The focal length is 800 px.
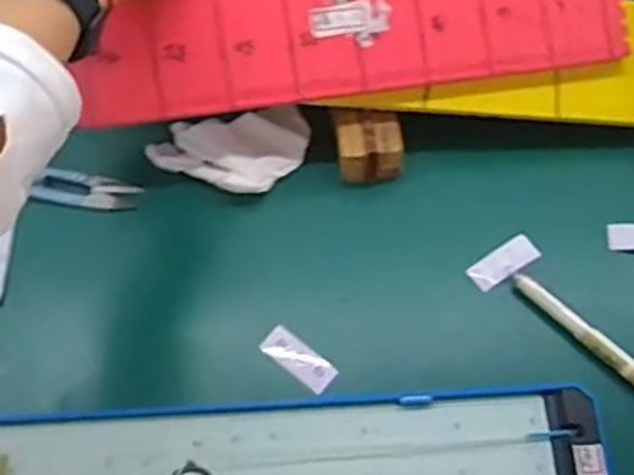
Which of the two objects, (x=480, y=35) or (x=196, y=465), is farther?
(x=480, y=35)

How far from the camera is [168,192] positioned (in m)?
0.525

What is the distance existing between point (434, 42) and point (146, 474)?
0.306 meters

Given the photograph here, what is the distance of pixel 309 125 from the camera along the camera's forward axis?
1.768 feet

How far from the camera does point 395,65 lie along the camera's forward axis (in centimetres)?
49.7

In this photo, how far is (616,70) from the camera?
51.5 centimetres

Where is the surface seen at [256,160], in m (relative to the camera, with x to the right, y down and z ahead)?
(-0.038, -0.049, 0.518)

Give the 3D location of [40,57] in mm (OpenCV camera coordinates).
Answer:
(-113, -74, 339)

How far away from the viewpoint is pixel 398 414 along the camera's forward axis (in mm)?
446

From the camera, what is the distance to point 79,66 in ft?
1.557

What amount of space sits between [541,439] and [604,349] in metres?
0.068

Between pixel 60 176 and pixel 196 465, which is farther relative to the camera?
pixel 60 176

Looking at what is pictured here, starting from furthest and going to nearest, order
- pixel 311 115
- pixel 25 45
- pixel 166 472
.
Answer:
pixel 311 115
pixel 166 472
pixel 25 45

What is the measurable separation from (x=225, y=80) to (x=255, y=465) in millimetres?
225

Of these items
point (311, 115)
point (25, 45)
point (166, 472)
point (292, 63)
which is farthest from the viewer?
point (311, 115)

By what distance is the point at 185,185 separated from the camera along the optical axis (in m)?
0.527

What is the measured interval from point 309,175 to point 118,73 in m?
0.134

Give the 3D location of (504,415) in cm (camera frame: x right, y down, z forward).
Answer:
(10.6, 10.1, 44.6)

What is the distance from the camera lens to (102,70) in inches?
18.76

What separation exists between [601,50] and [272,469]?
1.082 feet

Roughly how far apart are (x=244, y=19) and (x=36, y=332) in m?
0.226

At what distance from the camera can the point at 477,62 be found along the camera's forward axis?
0.498 meters
